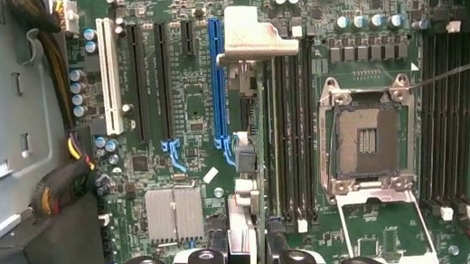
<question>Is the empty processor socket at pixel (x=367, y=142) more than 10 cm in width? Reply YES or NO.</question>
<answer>NO</answer>
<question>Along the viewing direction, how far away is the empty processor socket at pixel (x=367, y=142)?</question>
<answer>Around 28.2 cm</answer>
